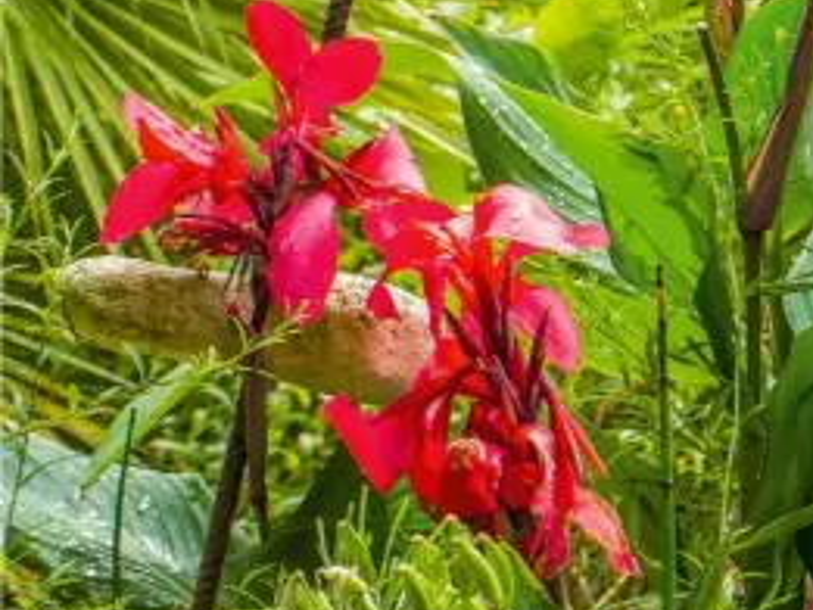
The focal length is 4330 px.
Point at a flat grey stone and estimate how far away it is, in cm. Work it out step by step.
Location: (207, 325)
Edge pixels: (63, 290), (425, 359)
Apparent size = sqrt((425 - 63)^2 + (359 - 290)^2) = 369 px
Actual size: about 15.5 cm
Depth = focal length * actual size / apparent size = 4330 * 15.5 / 369 = 181.9 cm
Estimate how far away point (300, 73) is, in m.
1.765
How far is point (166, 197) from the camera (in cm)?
174.8
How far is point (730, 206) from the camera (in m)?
1.754
